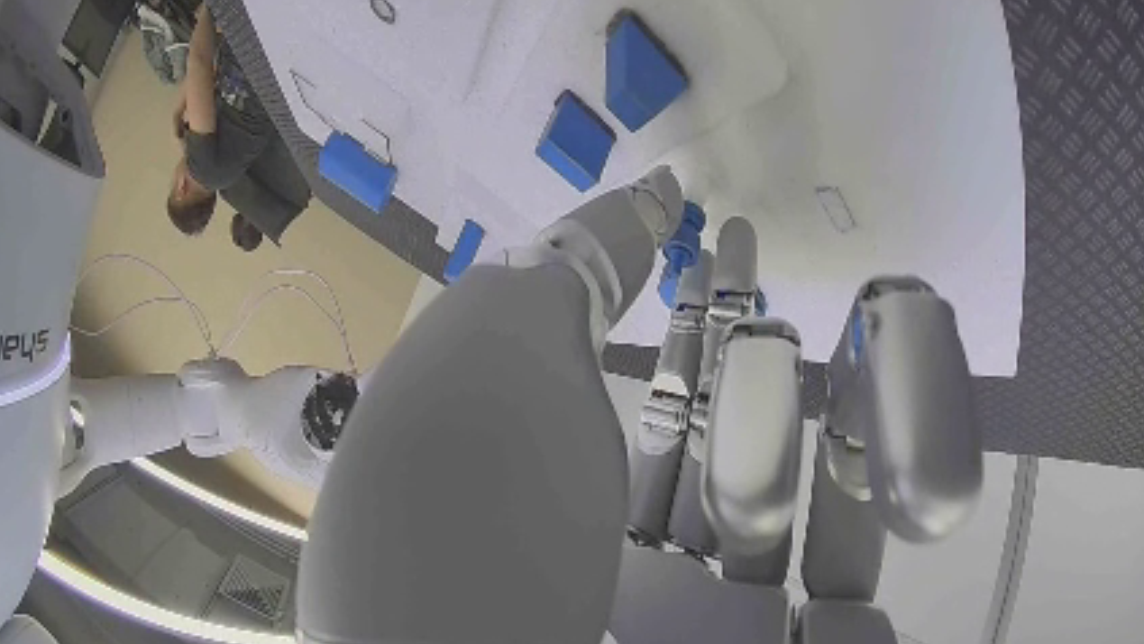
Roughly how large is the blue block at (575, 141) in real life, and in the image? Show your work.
Physical span: about 2.0 cm
Endpoints: (550, 120), (602, 164)
Span in pixels = sqrt((602 - 550)^2 + (164 - 120)^2) = 68 px
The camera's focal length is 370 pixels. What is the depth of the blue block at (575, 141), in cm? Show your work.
Depth = focal length * physical span / span in pixels = 370 * 2.0 / 68 = 10.9 cm
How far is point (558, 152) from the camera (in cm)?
11.0
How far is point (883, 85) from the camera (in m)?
0.063
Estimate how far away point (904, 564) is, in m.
0.580
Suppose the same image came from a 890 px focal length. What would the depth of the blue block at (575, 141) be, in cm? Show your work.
Depth = focal length * physical span / span in pixels = 890 * 2.0 / 68 = 26.2 cm
